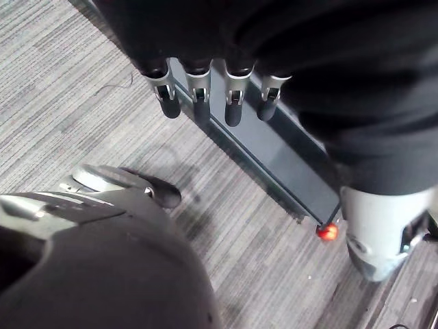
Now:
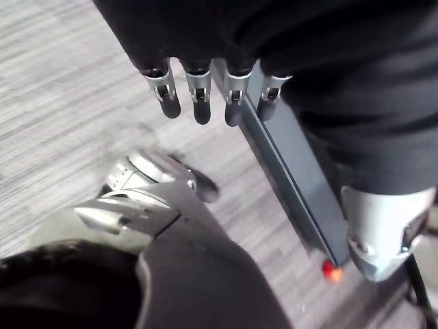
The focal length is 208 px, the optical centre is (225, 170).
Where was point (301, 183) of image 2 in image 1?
[262, 153]
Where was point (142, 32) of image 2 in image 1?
on the gripper
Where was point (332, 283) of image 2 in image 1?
[333, 241]
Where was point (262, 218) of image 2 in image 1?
[241, 199]
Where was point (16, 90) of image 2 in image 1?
out of view
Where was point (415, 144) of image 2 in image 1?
on the gripper
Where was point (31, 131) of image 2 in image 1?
out of view
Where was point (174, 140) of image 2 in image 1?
[126, 146]
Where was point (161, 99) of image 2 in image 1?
on the gripper
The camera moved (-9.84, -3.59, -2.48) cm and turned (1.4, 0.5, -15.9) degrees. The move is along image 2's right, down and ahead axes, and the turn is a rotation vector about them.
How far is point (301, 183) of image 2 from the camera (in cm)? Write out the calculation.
Same point in image 1: (262, 153)
Lens distortion: small
With the camera's turn undone = (262, 153) rotated by (-1.4, -0.5, 15.9) degrees = (263, 169)
Disparity in x = 263 − 301 = -38 px
Pixels from centre = 263 − 225 = 38 px
Depth = (focal length × move right − pixels from centre × move ahead) / disparity = (208 × (-9.84) − 38 × (-2.48)) / (-38) = (-2046.72 − (-94.24)) / (-38) = -1952.48 / (-38) = 51.4 cm
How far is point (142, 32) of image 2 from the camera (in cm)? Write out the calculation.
Same point in image 1: it moves with the camera, so can't triangulate
Estimated depth ≈ 7.4 cm
